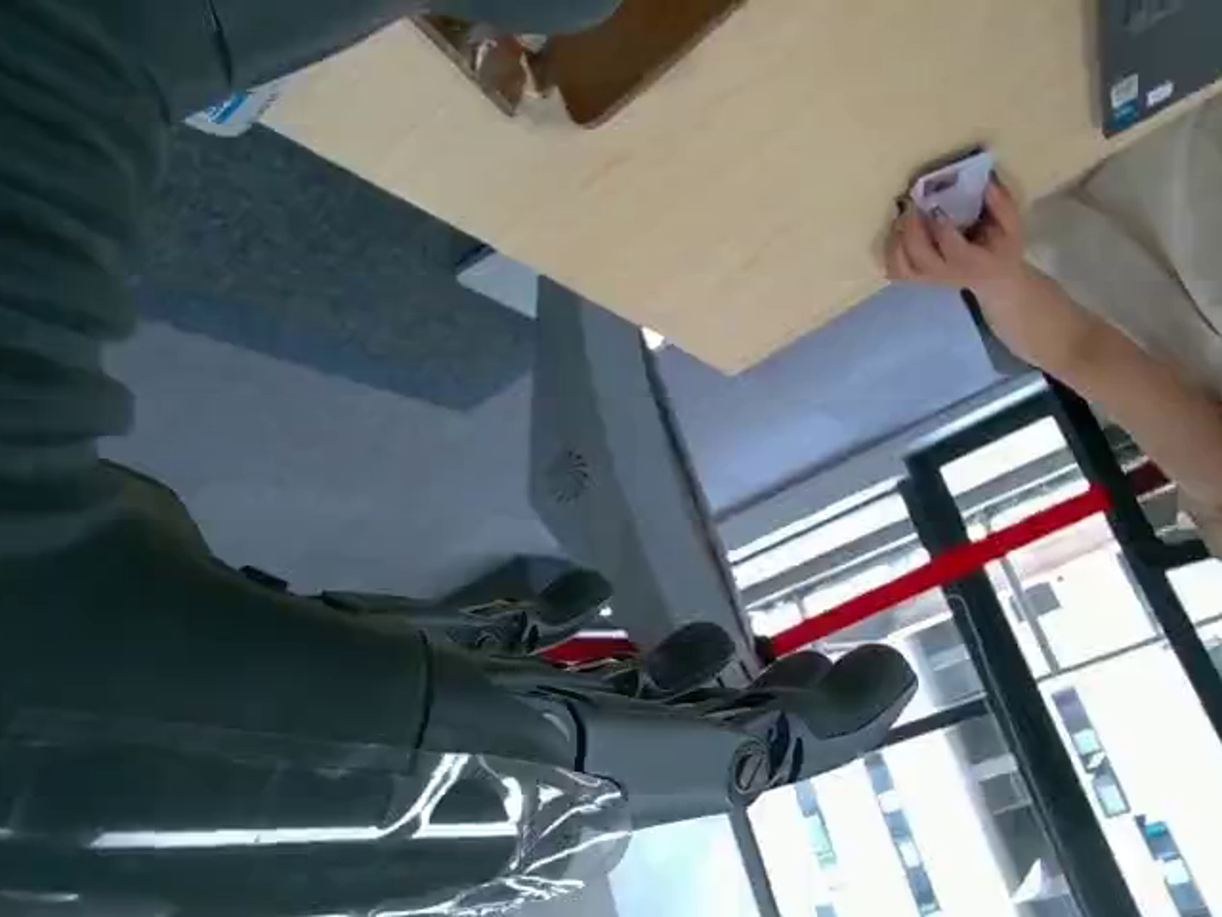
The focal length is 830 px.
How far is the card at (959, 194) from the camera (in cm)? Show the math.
Real size ≈ 4.8 cm
Opposite edges: (923, 210), (988, 183)
Apparent size = √((988 - 923)² + (210 - 183)²) = 70 px
Distance = focal length × real size / apparent size = 830 × 4.8 / 70 = 56.9 cm
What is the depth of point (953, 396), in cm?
347.3
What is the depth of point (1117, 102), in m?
0.528
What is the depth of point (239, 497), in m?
2.269
